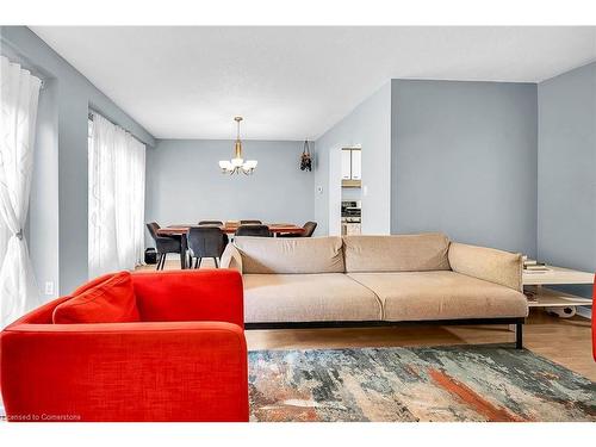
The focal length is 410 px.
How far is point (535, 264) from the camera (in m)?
3.627
